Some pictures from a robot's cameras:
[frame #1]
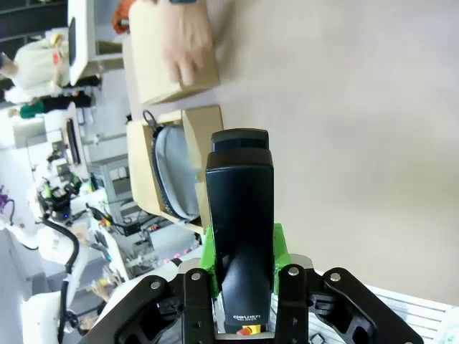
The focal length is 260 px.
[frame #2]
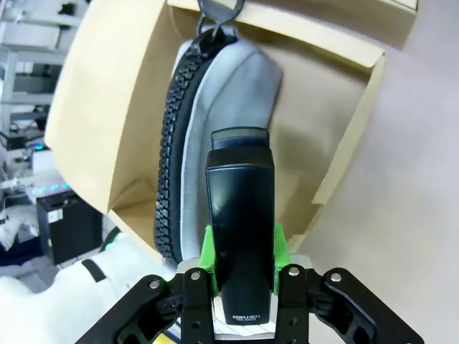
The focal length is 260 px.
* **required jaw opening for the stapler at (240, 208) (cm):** 2.6
